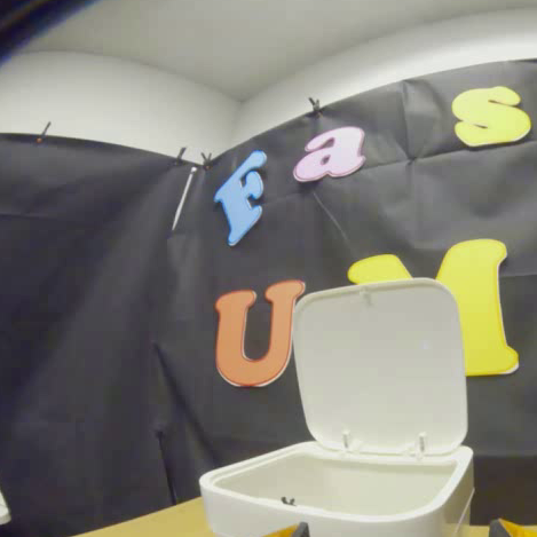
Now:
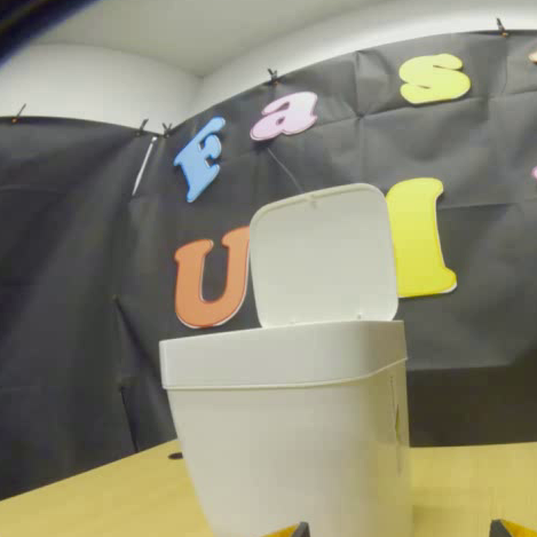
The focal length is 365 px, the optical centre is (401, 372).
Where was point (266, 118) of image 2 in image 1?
[309, 156]
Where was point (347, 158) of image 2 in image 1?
[400, 210]
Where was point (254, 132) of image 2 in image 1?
[298, 171]
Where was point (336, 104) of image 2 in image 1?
[385, 143]
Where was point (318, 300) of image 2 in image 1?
[376, 416]
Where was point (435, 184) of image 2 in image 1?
[498, 248]
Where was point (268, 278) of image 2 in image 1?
[318, 383]
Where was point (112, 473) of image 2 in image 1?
[149, 534]
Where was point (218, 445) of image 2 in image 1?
out of view
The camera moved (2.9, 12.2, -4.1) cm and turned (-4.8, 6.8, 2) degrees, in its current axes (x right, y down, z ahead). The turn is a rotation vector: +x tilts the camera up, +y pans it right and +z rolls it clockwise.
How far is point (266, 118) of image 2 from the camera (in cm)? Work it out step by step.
Match in image 1: (309, 156)
Lens distortion: too large to triangulate
Depth by eye ≈ 84.3 cm
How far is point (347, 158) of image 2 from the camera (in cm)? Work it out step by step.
Match in image 1: (400, 210)
Lens distortion: too large to triangulate
Depth by eye ≈ 77.5 cm
